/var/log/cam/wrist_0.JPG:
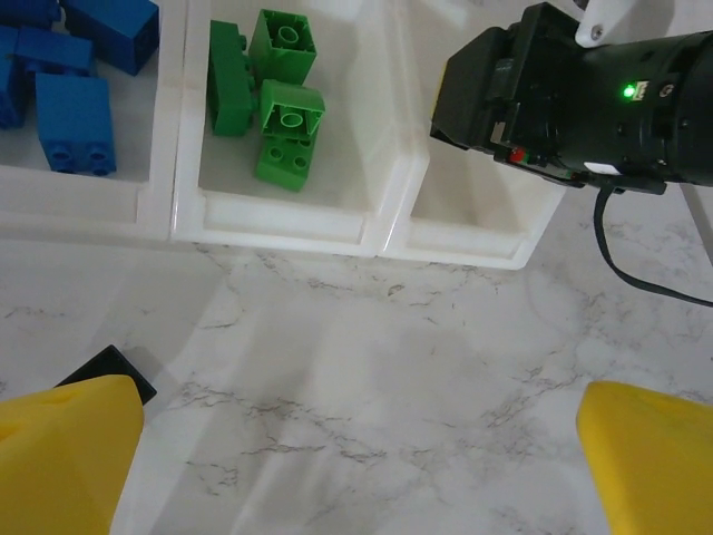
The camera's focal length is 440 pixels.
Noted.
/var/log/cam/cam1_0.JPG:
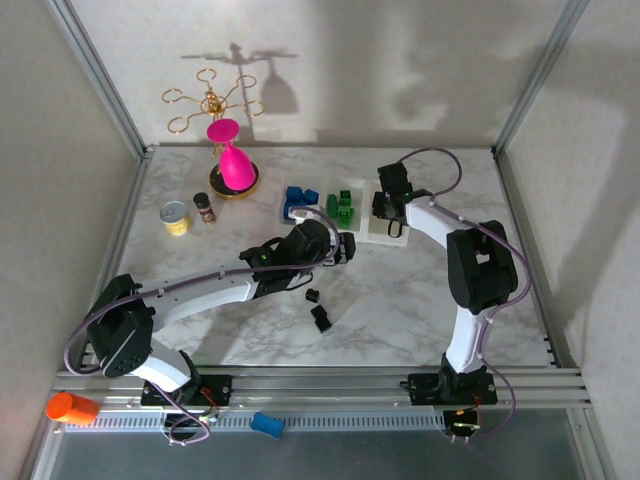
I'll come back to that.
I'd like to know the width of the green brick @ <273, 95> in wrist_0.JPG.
3.6 centimetres
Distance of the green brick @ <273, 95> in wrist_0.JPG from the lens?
24.6 centimetres
